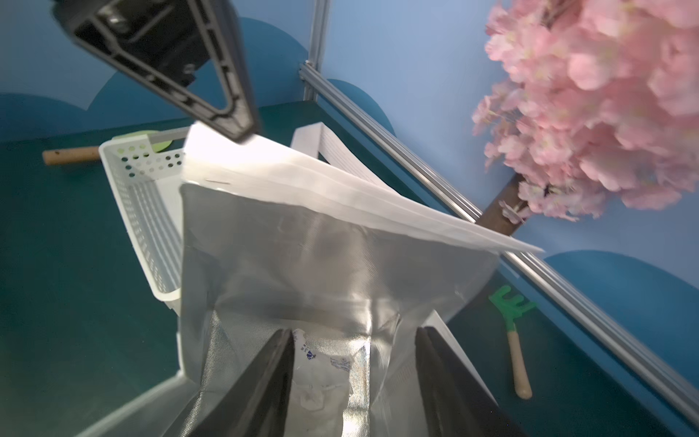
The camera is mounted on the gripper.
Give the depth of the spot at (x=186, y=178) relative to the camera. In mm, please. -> 138
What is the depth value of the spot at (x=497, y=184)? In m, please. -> 0.500
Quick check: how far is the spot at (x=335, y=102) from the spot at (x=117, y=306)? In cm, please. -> 63.9
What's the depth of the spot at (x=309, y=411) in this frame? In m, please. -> 0.294
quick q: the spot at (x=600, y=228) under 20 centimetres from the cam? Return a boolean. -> false
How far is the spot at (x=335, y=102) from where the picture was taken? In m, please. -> 0.730
